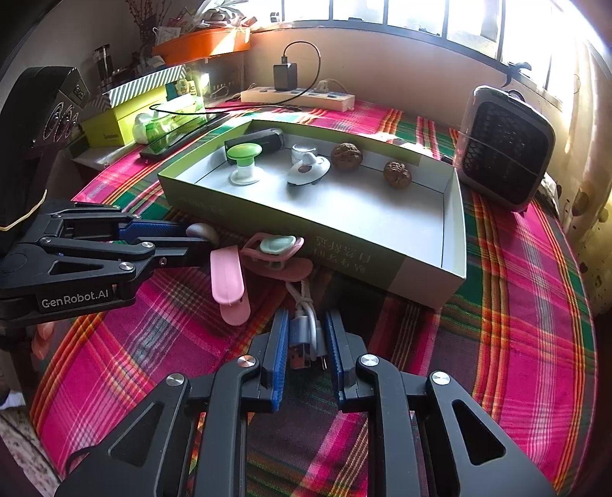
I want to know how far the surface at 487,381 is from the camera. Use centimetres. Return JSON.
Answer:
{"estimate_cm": 9.7}
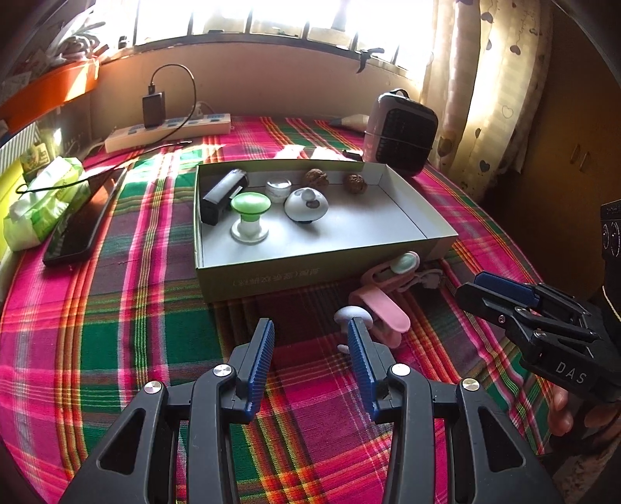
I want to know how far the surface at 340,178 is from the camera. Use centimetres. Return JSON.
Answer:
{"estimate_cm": 28.4}
